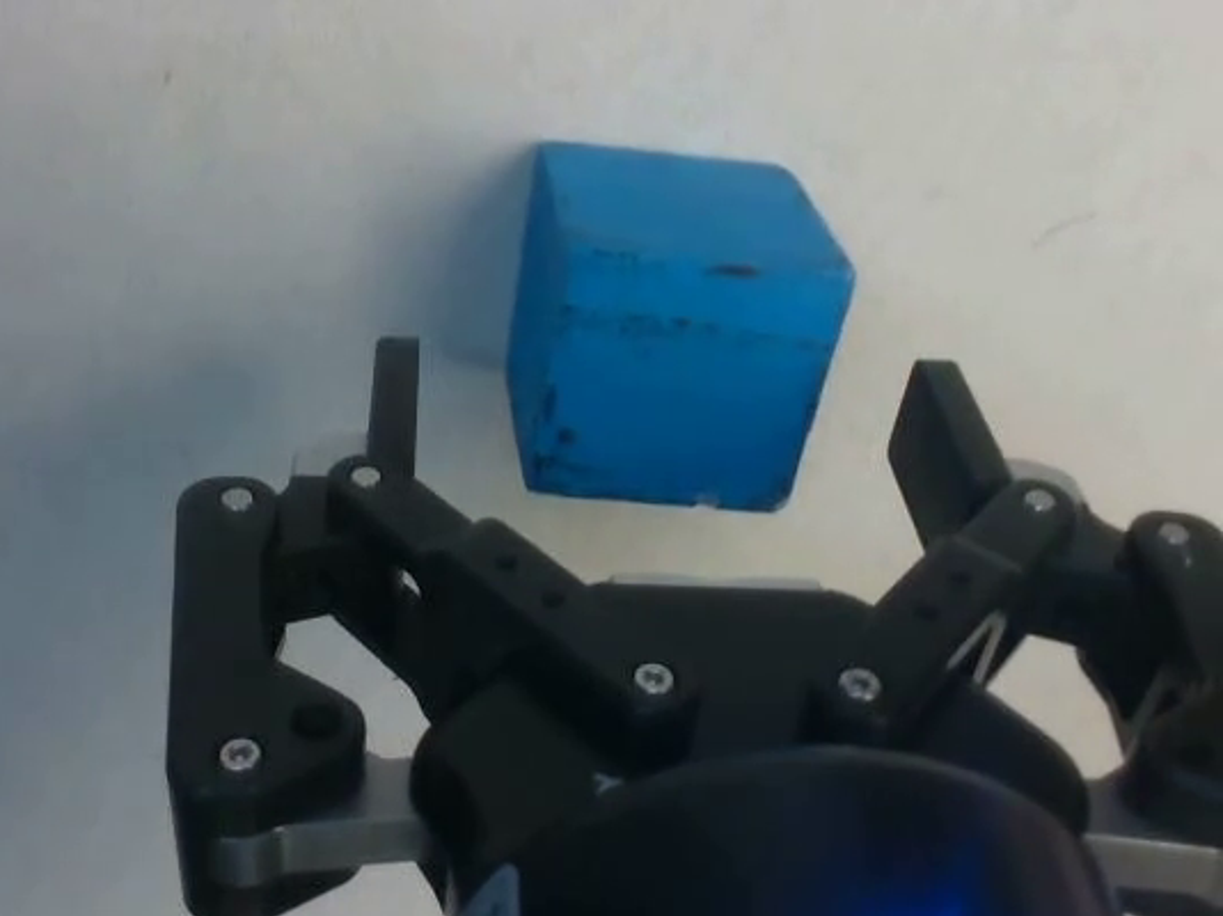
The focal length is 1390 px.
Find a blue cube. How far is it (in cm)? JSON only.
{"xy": [676, 324], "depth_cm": 23.7}
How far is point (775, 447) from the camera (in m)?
0.252
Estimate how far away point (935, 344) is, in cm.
29.9
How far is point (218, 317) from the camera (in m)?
0.287
